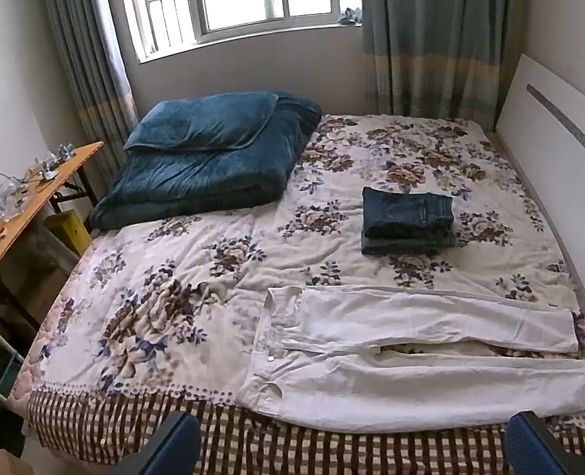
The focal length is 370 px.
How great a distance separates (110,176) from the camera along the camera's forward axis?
2538mm

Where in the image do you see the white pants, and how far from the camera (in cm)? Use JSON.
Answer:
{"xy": [410, 360], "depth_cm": 79.7}

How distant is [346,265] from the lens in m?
1.080

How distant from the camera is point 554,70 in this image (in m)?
1.227

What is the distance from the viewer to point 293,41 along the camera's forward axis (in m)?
1.935

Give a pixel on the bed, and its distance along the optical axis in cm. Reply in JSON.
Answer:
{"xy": [157, 281], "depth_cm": 114.4}

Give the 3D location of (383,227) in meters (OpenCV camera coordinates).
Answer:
(0.266, -0.032, 1.075)

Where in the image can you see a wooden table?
(19,223)

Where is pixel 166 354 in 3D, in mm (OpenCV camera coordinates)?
(-344, 295, 915)

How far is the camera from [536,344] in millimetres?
747

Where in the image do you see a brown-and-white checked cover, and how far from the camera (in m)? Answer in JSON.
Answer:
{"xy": [350, 468], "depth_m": 0.605}

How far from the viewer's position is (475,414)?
64.9 cm

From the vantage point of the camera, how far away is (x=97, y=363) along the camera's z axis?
3.043ft

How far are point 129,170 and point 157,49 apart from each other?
49.66 inches

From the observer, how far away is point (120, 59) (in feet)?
6.739

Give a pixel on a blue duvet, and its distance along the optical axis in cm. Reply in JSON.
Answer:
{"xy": [211, 161], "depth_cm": 146.2}

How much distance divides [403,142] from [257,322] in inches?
43.77

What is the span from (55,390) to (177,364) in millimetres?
440

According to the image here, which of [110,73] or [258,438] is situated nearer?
[258,438]

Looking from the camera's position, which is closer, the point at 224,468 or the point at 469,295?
the point at 224,468

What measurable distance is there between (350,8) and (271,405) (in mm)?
2028

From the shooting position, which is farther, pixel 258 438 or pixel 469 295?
pixel 469 295
